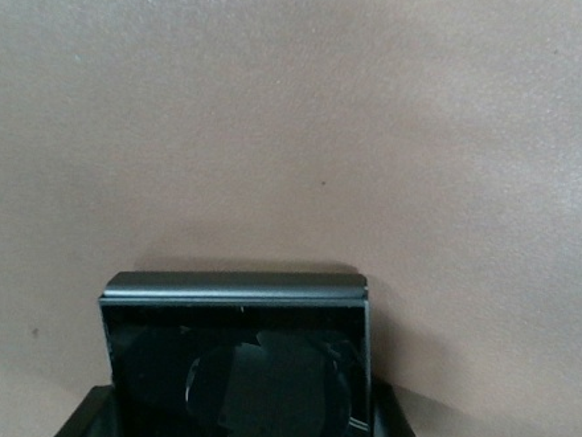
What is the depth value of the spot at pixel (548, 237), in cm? approx. 13cm
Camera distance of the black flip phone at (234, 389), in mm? approx. 139mm
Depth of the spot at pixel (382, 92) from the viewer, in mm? approx. 128mm
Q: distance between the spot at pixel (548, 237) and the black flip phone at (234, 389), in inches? approx. 4in
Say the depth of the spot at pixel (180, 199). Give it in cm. approx. 14cm
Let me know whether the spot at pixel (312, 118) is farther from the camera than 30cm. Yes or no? no
